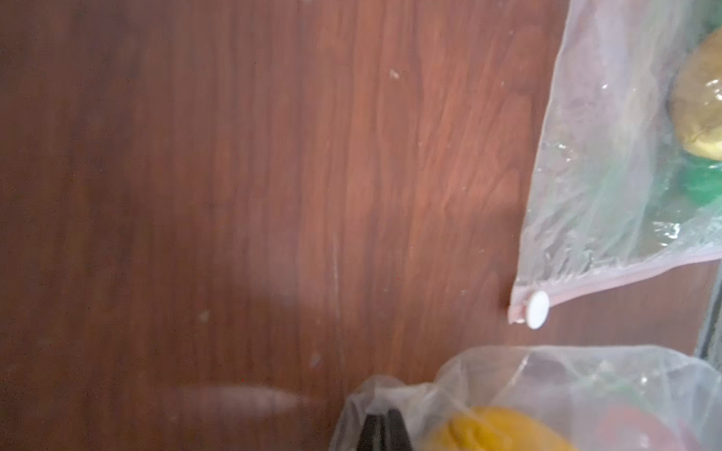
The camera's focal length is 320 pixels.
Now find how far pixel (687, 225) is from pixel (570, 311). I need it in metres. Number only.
0.098
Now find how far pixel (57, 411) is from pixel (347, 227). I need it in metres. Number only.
0.062
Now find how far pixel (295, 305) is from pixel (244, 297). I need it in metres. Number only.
0.013
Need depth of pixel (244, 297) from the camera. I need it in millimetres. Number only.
73
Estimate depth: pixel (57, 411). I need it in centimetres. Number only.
5.9
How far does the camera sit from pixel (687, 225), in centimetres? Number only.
18.2
